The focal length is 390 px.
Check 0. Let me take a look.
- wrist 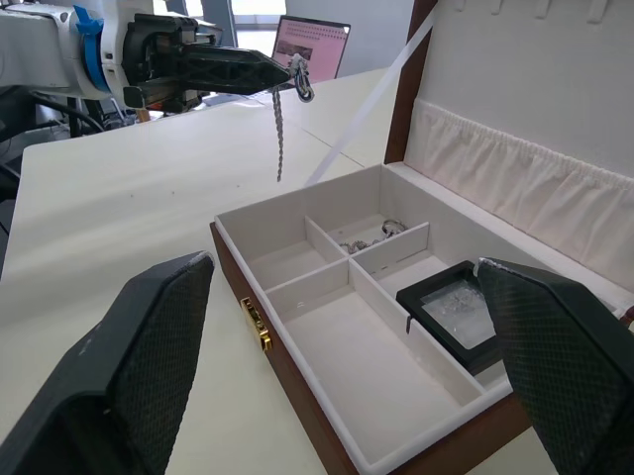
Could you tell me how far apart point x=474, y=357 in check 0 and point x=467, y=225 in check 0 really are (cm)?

10.6 cm.

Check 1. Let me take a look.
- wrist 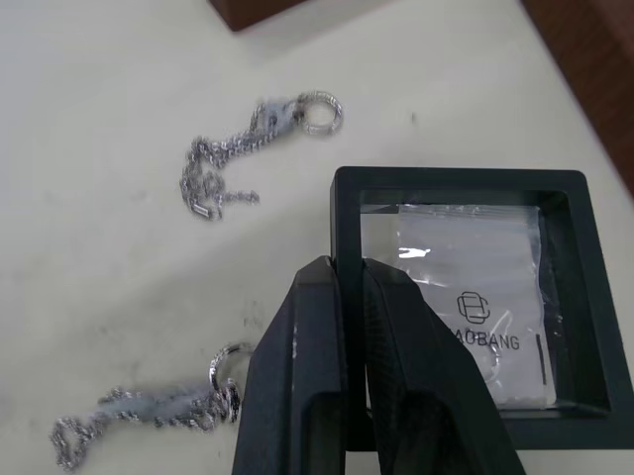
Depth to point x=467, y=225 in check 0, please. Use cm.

29.0 cm.

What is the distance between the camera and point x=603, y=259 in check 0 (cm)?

23.2 cm.

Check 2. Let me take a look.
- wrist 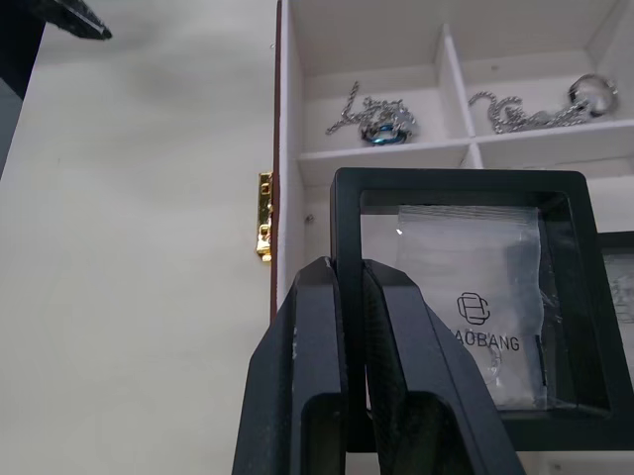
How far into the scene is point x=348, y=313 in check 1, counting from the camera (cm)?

8.8 cm.

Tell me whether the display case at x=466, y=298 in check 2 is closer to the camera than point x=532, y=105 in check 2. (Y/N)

Y.

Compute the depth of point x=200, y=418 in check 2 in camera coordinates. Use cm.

17.4 cm.

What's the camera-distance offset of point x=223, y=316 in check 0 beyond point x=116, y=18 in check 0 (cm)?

5.4 cm.

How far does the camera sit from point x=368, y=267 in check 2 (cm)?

9.7 cm.

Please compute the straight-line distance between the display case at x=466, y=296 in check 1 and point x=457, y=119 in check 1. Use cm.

9.0 cm.

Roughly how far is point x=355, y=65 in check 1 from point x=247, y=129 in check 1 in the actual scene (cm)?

5.5 cm.

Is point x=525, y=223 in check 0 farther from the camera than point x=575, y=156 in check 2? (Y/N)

Y.

